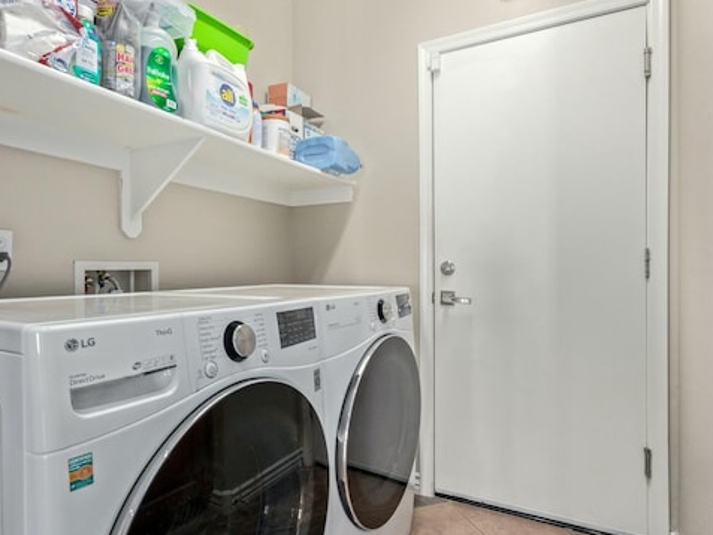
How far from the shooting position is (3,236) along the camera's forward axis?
117cm

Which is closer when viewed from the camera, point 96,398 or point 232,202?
point 96,398

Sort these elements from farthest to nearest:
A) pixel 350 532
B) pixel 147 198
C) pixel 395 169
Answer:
pixel 395 169 → pixel 147 198 → pixel 350 532

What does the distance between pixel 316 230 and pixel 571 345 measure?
126cm

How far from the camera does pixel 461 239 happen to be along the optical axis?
205cm

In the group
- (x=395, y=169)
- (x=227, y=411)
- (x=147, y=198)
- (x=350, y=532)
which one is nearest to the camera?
(x=227, y=411)

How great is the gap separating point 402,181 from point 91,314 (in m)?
1.63

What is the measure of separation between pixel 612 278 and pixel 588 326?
0.66 feet

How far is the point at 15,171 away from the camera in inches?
47.5

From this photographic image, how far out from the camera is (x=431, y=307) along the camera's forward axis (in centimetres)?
210

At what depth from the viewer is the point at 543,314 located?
75.4 inches

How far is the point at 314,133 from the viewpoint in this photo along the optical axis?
214cm

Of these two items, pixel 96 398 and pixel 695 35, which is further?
pixel 695 35

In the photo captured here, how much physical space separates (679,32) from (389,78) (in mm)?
1091

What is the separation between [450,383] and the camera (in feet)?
6.78

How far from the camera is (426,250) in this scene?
210cm

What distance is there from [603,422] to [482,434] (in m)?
0.46

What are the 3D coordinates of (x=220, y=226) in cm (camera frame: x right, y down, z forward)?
(-58, -17, 193)

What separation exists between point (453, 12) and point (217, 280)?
5.08ft

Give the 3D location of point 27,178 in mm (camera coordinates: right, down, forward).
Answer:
(-918, -248, 1235)

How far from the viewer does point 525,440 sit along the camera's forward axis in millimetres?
1940

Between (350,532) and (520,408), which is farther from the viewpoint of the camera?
(520,408)

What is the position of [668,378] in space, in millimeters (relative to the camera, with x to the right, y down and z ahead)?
(1121, 403, 1746)
